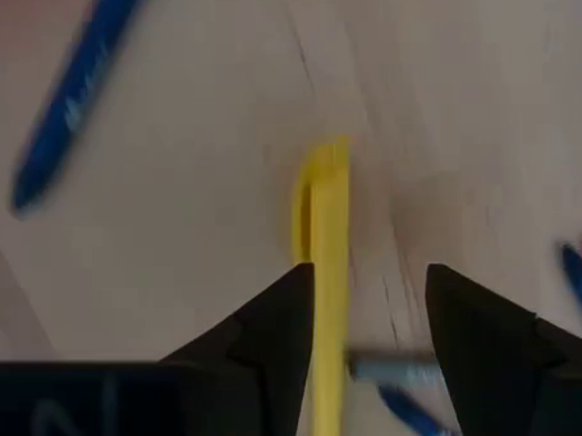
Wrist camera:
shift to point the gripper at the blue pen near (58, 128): 3.3 inches left and 1.6 inches up
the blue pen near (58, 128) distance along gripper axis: 0.4 inches
